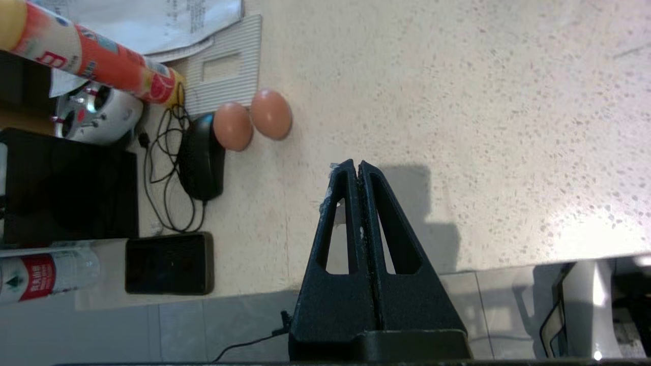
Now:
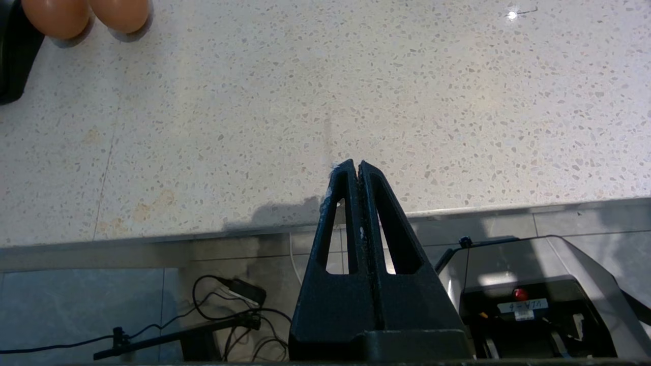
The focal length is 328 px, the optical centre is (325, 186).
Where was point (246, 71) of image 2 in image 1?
[371, 153]
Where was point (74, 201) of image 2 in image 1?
[271, 262]
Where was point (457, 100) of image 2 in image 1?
[567, 154]
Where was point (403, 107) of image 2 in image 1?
[512, 167]
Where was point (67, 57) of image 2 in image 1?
[243, 158]
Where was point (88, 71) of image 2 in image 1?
[258, 168]
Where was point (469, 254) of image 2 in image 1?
hidden
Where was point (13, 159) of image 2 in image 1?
[229, 235]
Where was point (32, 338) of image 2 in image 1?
[230, 319]
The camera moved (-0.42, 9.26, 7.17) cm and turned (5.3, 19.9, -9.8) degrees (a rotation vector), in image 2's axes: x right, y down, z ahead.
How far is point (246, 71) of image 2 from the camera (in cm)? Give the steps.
Same point in image 1: (371, 153)
Lens distortion: small
Without the rotation = (371, 153) rotated by (-5.3, -19.9, 9.8) degrees = (259, 182)
Disparity in y = 182 - 71 = 111 px
Pixels from centre = 182 - 186 = -4 px
Depth = (focal length × move down - pixels from centre × move ahead) / disparity = (328 × 9.26 - (-4) × 7.17) / 111 = (3037.28 - (-28.68)) / 111 = 3065.96 / 111 = 27.6 cm
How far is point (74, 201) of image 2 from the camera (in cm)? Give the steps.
Same point in image 1: (271, 262)
Lens distortion: small
Without the rotation = (271, 262) rotated by (-5.3, -19.9, 9.8) degrees = (120, 285)
Disparity in y = 285 - 201 = 84 px
Pixels from centre = 285 - 186 = 99 px
Depth = (focal length × move down - pixels from centre × move ahead) / disparity = (328 × 9.26 - 99 × 7.17) / 84 = (3037.28 - 709.83) / 84 = 2327.45 / 84 = 27.7 cm
